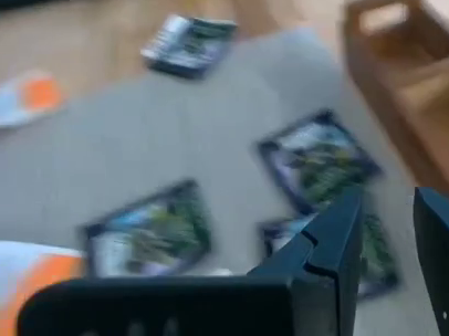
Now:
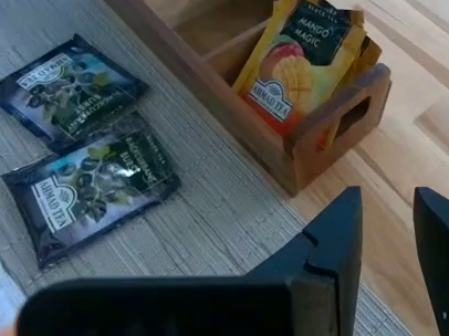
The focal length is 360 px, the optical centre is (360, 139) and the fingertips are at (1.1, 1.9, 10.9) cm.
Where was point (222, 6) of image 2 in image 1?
out of view
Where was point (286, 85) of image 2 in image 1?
out of view
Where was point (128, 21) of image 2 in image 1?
[373, 104]
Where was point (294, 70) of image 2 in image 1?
out of view
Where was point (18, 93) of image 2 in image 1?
[282, 152]
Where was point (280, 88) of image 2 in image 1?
out of view
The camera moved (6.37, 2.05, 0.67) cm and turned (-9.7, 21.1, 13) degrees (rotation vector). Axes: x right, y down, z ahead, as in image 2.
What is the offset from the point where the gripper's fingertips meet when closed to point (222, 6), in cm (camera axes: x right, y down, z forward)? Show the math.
Same point in image 1: out of view, so can't triangulate
Depth by eye ≈ 27.4 cm
Right of the camera = (x − centre x) × depth ÷ focal length = (222 − 360) × 27.4 ÷ 360 = -10.5 cm
Down from the camera = (y − centre y) × depth ÷ focal length = (6 − 139) × 27.4 ÷ 360 = -10.1 cm
From the fingertips = (right, down, depth) − fingertips = (-10.5, -10.1, 27.4) − (1.1, 1.9, 10.9) = (-11.6, -12.0, 16.5) cm
If I closed now, would that point be between the fingertips? no
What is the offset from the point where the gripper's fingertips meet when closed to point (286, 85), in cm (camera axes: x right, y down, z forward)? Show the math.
Same point in image 1: out of view, so can't triangulate
Depth by eye ≈ 20.0 cm
Right of the camera = (x − centre x) × depth ÷ focal length = (286 − 360) × 20.0 ÷ 360 = -4.1 cm
Down from the camera = (y − centre y) × depth ÷ focal length = (85 − 139) × 20.0 ÷ 360 = -3.0 cm
From the fingertips = (right, down, depth) − fingertips = (-4.1, -3.0, 20.0) − (1.1, 1.9, 10.9) = (-5.2, -4.9, 9.1) cm
If I closed now, would that point be between the fingertips? no
